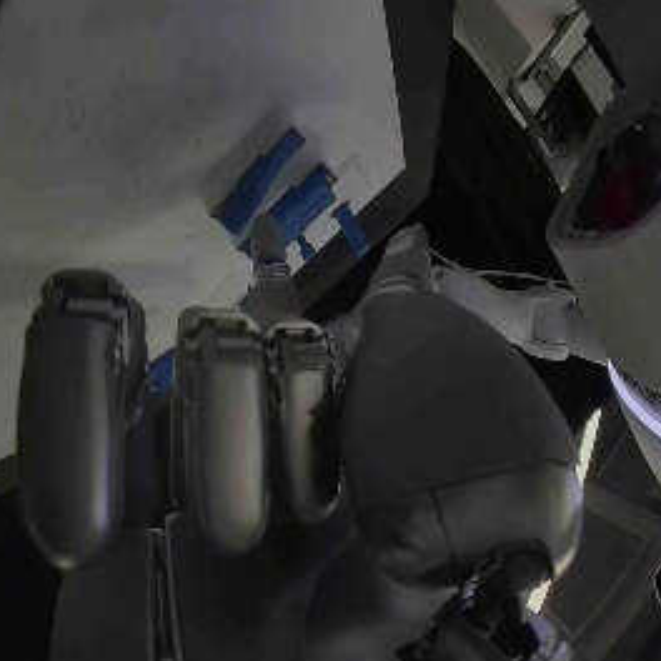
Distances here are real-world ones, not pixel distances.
Distance of the point at 194,176 relative to the point at 594,552? -> Approx. 326.6 centimeters.
Measure the straight-line distance from the point at 148,118 to the point at 48,246. -> Approx. 6.1 centimeters.
hey which is further back, the point at 564,176 or the point at 158,246 -> The point at 564,176.
Is it the point at 194,176 or the point at 48,246 that's closer to the camera? -> The point at 48,246.
